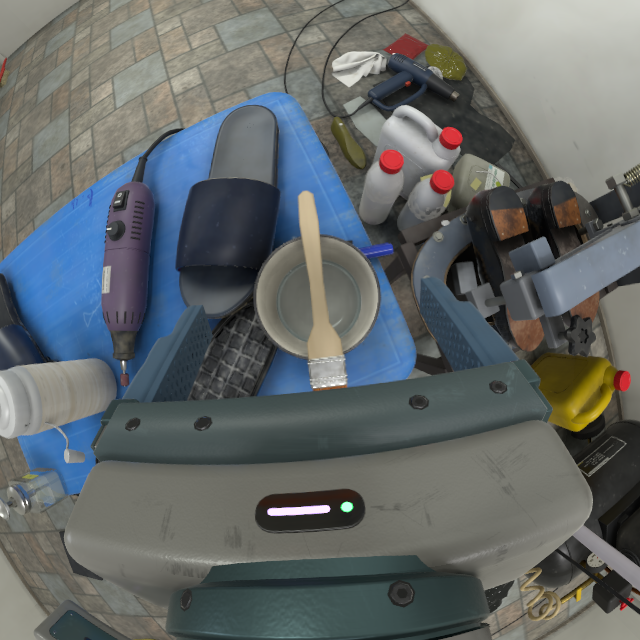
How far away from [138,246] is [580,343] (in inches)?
19.17

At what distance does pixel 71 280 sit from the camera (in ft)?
1.11

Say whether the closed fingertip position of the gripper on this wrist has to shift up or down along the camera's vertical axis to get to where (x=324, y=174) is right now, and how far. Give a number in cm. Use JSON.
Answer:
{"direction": "up", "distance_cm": 15.4}

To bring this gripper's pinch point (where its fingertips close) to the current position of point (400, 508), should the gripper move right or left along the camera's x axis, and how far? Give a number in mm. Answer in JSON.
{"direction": "right", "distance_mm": 17}

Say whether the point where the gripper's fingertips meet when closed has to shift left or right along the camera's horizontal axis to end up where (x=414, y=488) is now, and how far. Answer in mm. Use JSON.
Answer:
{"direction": "right", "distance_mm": 20}

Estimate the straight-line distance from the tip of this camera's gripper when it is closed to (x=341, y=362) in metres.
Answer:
0.10

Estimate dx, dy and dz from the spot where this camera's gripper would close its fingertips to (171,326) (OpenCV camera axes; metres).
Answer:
(-0.159, 0.013, 0.169)

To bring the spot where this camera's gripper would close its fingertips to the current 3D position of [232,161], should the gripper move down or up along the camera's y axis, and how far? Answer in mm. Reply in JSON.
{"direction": "up", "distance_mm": 167}

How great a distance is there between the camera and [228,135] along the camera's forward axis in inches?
12.62

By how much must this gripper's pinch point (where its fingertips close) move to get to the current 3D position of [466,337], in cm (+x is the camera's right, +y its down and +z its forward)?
(5.7, 1.3, -5.4)

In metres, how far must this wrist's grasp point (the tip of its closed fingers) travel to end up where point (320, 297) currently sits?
0.09

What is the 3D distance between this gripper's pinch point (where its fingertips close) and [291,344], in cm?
12.5

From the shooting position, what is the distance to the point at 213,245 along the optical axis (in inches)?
10.95

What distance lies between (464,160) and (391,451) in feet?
2.95

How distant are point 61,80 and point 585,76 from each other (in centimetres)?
204.0

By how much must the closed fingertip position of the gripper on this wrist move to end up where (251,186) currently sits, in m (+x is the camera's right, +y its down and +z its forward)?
(-0.059, -0.115, 0.111)

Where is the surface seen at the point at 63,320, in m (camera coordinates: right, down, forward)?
(-0.338, 0.001, 0.337)

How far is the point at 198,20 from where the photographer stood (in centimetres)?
88.7

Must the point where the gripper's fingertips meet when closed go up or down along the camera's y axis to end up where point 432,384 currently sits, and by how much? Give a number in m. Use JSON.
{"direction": "down", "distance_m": 0.022}

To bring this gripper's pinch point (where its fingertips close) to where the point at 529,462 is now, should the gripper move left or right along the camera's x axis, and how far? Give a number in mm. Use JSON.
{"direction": "right", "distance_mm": 44}
